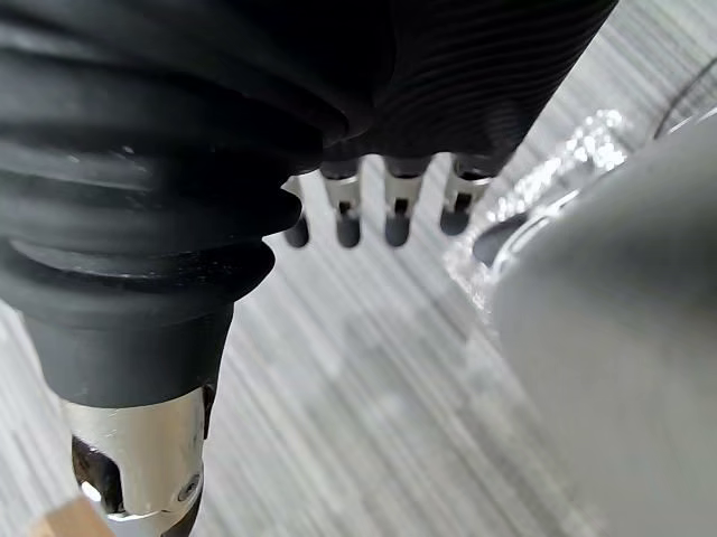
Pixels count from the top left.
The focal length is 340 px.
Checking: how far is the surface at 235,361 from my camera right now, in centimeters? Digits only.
68.3

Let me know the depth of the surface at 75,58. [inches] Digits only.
1.5

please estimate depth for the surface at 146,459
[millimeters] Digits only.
60

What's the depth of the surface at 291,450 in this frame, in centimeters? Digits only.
66.1

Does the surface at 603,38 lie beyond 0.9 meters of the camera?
No.

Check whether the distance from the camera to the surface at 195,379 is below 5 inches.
Yes.

